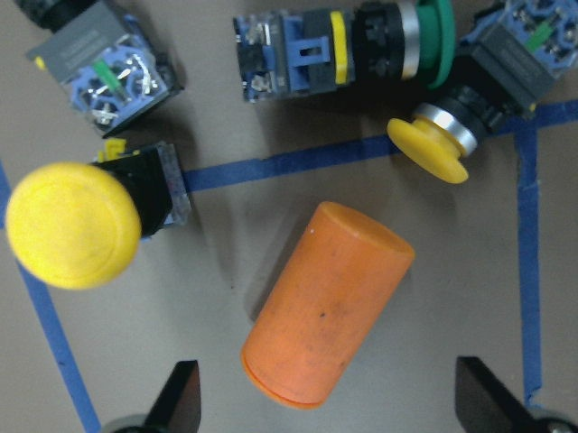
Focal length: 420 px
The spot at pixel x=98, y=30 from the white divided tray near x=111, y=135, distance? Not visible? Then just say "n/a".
n/a
Guess how far the spot at pixel x=239, y=251 is from the lens.
204 mm.
Find the orange cylinder. Give the pixel, then the depth in mm. Not visible? Then just say "n/a".
x=326, y=306, 166 mm
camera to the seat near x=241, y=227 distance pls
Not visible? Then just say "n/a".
n/a
